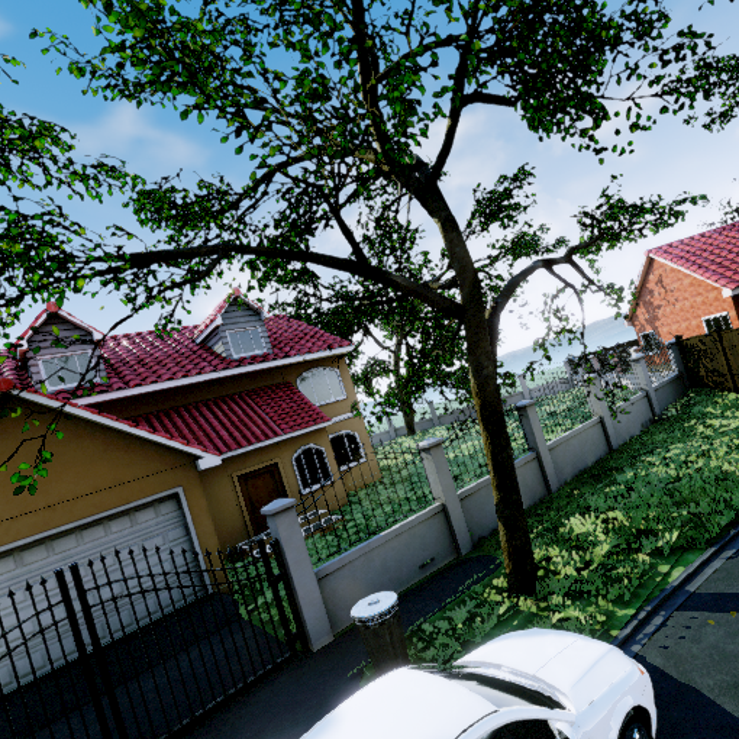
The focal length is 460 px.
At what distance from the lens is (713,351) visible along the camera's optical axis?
53.5 ft

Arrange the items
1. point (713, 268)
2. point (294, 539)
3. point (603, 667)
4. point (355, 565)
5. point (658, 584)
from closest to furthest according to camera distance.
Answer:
point (603, 667) < point (658, 584) < point (294, 539) < point (355, 565) < point (713, 268)

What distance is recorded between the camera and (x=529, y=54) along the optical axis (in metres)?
7.61

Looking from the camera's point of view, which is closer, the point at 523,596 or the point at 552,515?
the point at 523,596

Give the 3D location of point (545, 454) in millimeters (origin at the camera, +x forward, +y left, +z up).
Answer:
(12071, -4767, -2313)

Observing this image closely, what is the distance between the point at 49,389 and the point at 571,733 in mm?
16791

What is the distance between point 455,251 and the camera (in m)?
8.11

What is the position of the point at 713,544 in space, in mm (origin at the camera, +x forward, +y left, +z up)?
(6998, -5584, -2843)

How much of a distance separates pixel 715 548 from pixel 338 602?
6.21 m

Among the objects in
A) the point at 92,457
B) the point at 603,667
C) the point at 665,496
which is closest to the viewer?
the point at 603,667

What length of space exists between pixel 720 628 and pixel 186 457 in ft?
34.6

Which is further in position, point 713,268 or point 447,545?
point 713,268

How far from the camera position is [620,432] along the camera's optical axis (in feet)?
48.5

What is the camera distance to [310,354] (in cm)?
2005

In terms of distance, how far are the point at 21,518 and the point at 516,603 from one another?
9.39 metres

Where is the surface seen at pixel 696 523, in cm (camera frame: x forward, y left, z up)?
(752, -567, -269)

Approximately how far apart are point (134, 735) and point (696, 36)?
13.2 m

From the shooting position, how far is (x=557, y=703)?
11.9 ft

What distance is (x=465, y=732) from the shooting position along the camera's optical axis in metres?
3.02

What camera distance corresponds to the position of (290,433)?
16.8m

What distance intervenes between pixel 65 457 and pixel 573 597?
10.1m

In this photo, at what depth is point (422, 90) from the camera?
184 inches

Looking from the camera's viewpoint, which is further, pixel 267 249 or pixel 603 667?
pixel 267 249
